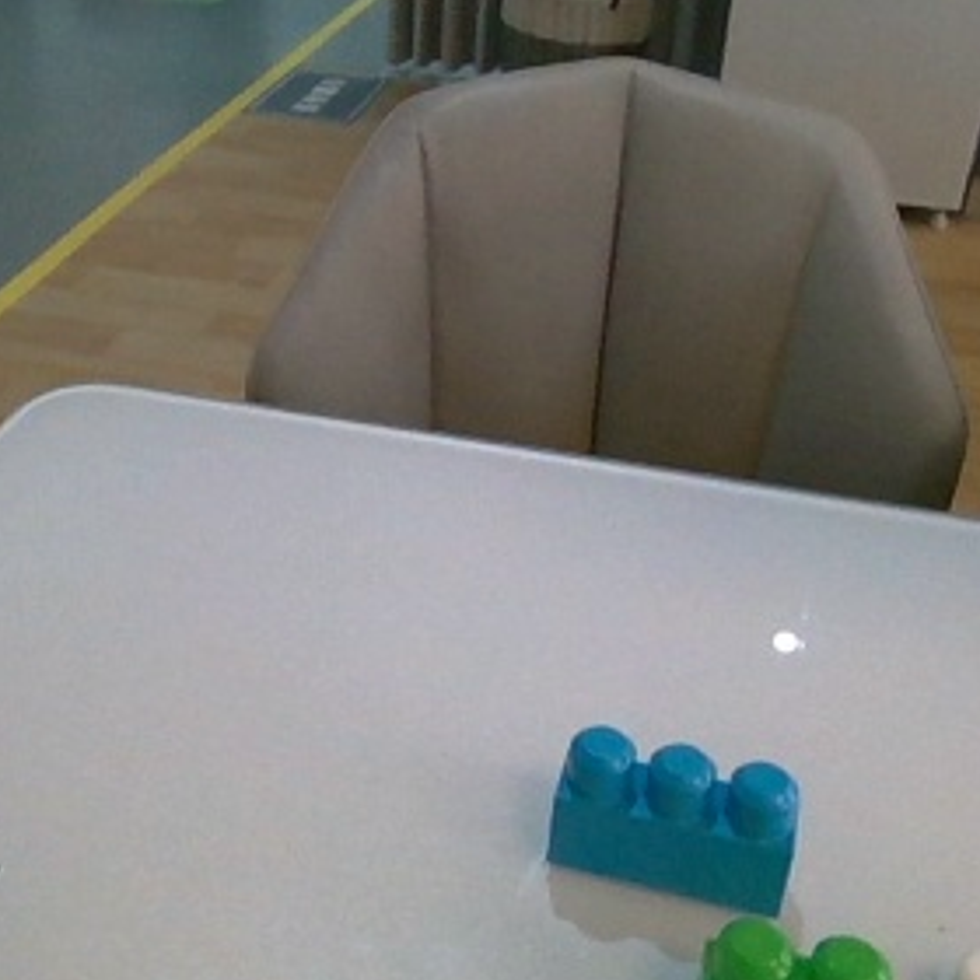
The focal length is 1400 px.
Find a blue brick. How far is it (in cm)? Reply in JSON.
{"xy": [659, 827], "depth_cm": 54.6}
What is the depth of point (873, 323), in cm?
87.0
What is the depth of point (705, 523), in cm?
83.2
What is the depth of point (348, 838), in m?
0.59
